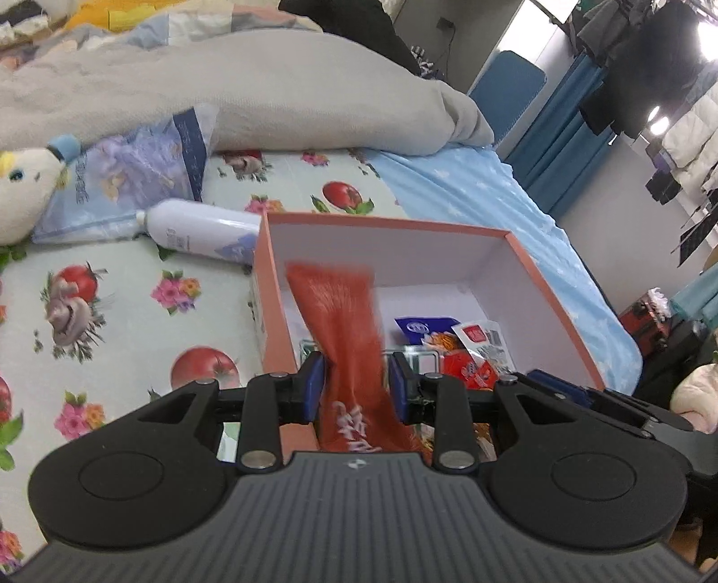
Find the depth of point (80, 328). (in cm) 25.4 centimetres
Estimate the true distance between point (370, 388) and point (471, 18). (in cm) 220.1 centimetres
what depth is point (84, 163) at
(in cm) 28.7 centimetres
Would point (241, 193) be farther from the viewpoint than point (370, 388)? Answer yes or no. yes
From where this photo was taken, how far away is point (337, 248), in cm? 35.0 centimetres
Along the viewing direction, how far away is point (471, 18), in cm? 146.8 centimetres
